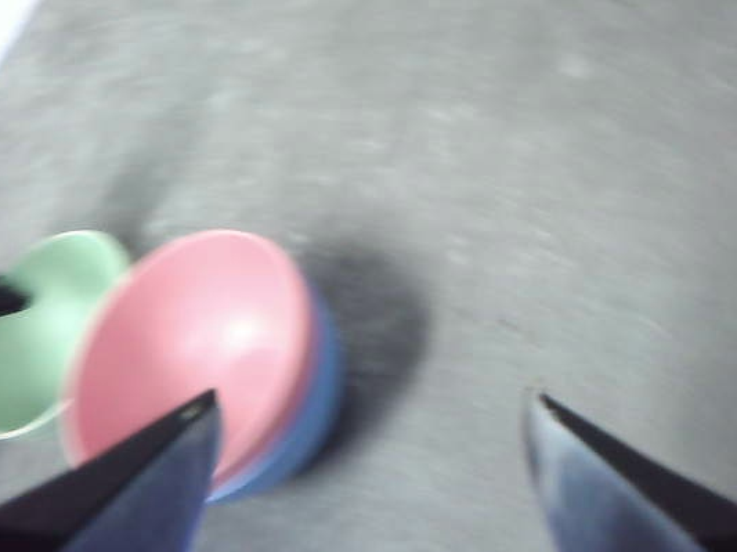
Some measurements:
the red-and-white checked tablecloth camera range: not in the image
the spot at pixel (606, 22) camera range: 42 centimetres
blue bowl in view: yes
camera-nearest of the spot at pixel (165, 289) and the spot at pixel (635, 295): the spot at pixel (635, 295)
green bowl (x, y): (25, 335)
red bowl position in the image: (191, 341)
